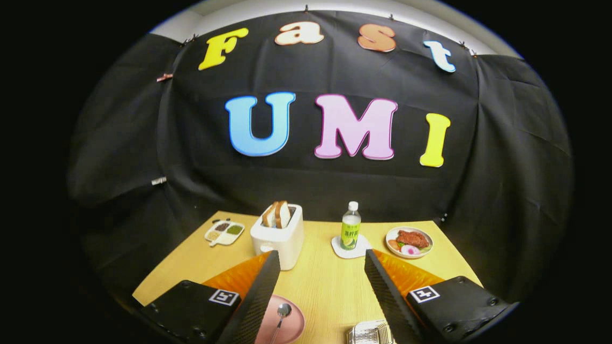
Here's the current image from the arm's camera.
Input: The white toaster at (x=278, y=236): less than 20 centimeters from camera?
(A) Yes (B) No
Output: B
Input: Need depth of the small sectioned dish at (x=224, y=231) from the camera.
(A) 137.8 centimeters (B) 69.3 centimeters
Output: B
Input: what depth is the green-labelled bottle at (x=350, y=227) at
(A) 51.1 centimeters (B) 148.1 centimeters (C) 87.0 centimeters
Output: A
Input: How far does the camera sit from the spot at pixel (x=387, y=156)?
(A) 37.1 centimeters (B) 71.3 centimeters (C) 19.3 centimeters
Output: B
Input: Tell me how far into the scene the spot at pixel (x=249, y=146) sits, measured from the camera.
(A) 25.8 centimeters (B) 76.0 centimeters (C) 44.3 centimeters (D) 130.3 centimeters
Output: B
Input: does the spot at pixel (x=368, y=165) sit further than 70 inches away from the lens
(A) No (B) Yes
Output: A
